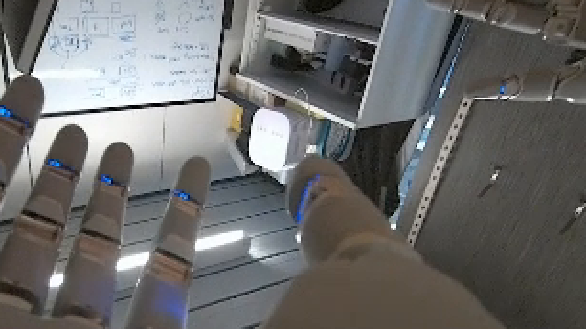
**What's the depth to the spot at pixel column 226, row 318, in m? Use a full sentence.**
The spot at pixel column 226, row 318 appears at a camera distance of 1.955m.

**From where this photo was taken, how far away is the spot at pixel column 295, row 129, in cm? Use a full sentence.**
The camera sees the spot at pixel column 295, row 129 at a depth of 230.1cm.

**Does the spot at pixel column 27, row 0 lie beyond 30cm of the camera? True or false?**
True

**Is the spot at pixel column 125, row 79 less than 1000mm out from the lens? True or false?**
False

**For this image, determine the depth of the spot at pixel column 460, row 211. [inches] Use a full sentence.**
The z-distance from the camera to the spot at pixel column 460, row 211 is 95.9in.

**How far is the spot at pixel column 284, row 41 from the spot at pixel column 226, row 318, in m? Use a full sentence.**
The actual distance between the spot at pixel column 284, row 41 and the spot at pixel column 226, row 318 is close to 1.431m.

